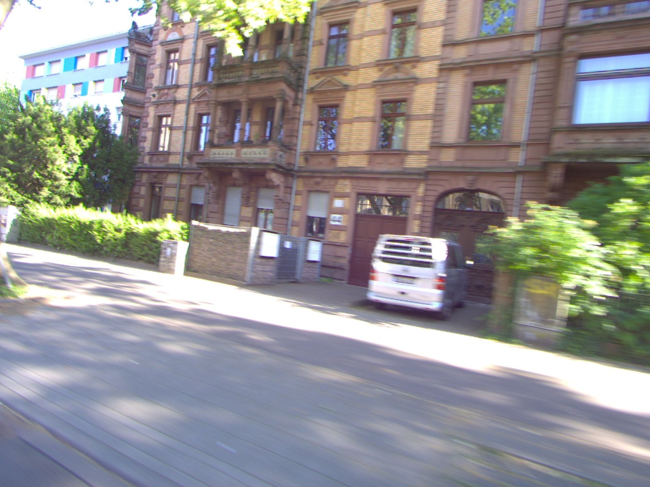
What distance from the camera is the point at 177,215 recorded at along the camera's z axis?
2119 centimetres

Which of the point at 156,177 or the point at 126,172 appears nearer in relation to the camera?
the point at 126,172

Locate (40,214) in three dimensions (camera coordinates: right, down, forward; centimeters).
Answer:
(-1181, -115, 1638)

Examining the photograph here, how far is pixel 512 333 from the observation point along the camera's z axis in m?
8.09

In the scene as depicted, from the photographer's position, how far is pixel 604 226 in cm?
877

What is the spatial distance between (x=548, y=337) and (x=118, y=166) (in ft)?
58.7

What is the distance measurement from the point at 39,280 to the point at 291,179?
10947 mm

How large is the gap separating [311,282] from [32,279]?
897 centimetres

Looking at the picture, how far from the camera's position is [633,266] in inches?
307

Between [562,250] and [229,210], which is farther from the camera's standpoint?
[229,210]

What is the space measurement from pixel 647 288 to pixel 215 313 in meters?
8.27

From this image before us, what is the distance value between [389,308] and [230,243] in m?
5.10

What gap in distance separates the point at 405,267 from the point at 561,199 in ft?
22.8

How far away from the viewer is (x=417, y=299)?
371 inches

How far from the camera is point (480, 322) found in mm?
10373

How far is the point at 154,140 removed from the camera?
73.0 feet

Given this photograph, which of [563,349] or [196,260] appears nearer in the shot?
[563,349]

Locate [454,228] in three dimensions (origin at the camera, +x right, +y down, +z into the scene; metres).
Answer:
(4.83, -0.53, 15.08)

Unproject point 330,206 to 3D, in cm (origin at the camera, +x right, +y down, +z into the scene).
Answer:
(25, -149, 1712)

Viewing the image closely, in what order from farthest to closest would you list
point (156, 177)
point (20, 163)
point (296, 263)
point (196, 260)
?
point (156, 177) > point (20, 163) > point (296, 263) > point (196, 260)

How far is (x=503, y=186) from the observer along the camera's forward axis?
46.3 ft

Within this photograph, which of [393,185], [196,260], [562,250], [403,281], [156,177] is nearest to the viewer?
[562,250]

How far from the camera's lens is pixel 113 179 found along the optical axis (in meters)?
18.0
